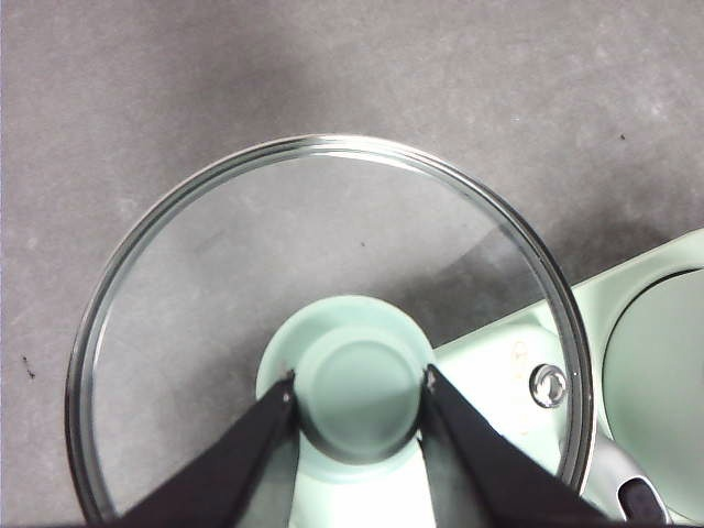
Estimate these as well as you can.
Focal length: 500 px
direct distance pixel [487, 44]–pixel [191, 246] (m): 0.276
pixel [155, 40] ↔ pixel [57, 19] distance (m): 0.073
depth of pixel [487, 44] (m): 0.398
pixel [57, 19] z-depth (m): 0.368
pixel [684, 419] or pixel [212, 283] farther away: pixel [212, 283]
